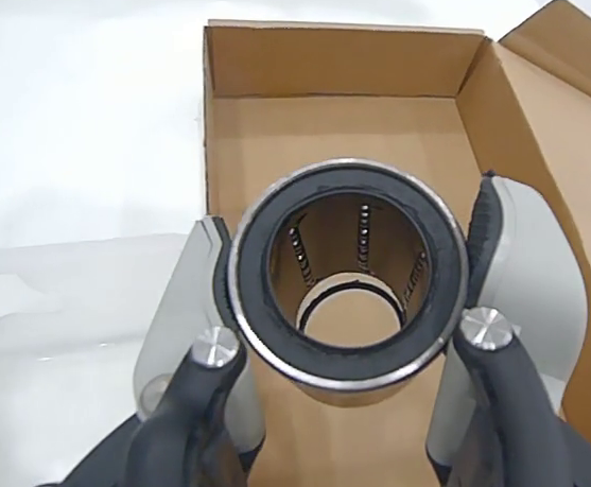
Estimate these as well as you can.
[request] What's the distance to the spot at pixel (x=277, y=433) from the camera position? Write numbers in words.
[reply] twenty-nine centimetres
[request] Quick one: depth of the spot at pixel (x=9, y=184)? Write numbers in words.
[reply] thirty-six centimetres
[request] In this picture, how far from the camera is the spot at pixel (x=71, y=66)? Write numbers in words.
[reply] forty-one centimetres
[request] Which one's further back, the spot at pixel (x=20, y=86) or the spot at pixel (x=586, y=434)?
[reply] the spot at pixel (x=20, y=86)
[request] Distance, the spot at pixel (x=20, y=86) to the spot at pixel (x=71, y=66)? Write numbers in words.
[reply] four centimetres
